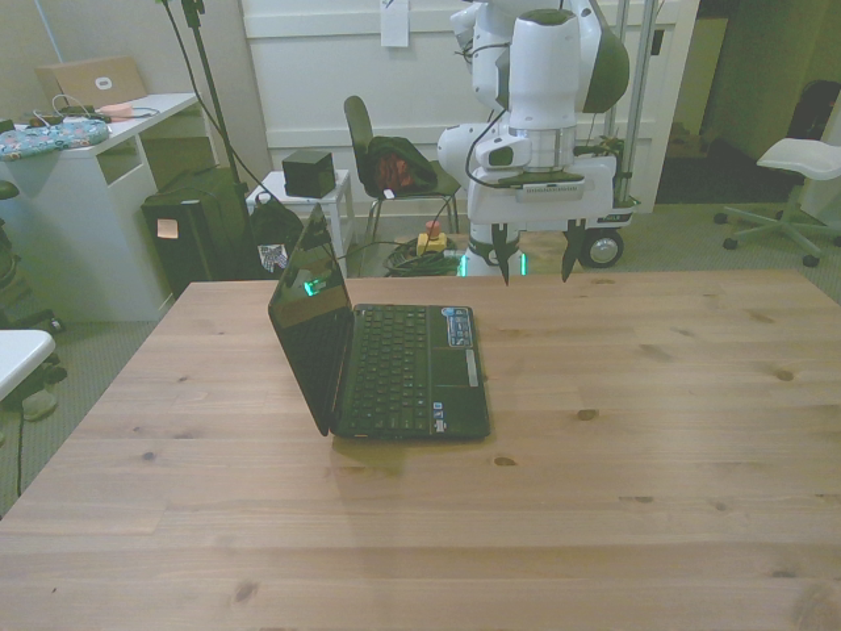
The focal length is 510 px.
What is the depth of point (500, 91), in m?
0.676
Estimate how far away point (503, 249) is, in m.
0.729
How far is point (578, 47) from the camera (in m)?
0.595
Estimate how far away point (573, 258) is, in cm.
73.5
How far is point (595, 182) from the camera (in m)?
0.681
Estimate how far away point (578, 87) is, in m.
0.618
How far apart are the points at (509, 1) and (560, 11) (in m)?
0.240
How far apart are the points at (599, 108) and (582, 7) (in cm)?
15.7
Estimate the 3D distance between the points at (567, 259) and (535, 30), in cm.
29.9
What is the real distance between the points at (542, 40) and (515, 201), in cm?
19.3
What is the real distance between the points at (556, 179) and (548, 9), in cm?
19.8
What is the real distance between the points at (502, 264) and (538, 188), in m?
0.118
